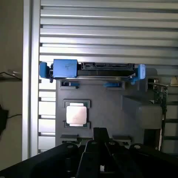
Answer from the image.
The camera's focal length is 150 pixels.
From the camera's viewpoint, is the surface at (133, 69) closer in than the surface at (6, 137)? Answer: Yes
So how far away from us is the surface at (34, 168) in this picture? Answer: 7.7cm
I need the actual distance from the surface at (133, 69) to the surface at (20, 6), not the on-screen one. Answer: 132.2cm
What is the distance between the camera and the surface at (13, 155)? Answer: 119.0cm
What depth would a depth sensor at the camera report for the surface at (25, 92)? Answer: 32.3cm
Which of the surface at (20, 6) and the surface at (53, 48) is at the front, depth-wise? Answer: The surface at (53, 48)
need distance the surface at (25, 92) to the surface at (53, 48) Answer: 11.5cm
